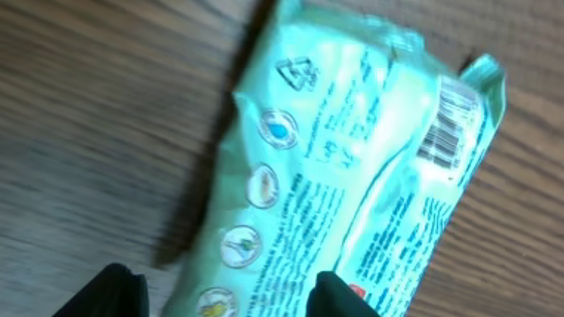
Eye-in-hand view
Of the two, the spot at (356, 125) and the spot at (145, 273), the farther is the spot at (145, 273).
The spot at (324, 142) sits 137 mm from the camera.
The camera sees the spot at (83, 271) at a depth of 162 mm.
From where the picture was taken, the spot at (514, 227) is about 194 mm away.
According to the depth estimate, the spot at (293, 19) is 129 mm from the camera.
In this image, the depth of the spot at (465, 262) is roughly 195 mm.
